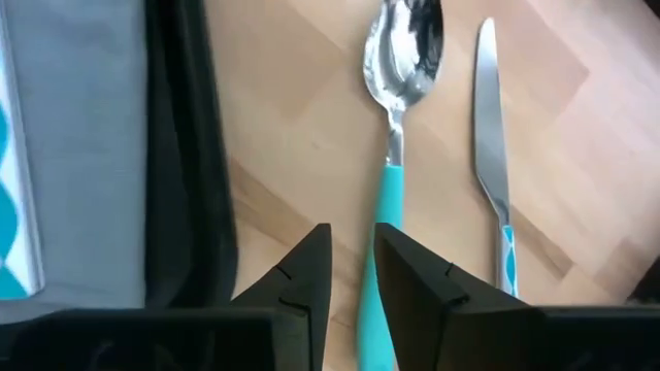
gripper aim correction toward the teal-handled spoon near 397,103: Right: 0.02 meters / up: 0.03 meters.
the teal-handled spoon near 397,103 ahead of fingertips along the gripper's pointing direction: 0.08 meters.
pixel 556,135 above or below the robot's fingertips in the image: Above.
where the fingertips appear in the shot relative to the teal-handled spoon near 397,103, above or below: Below.
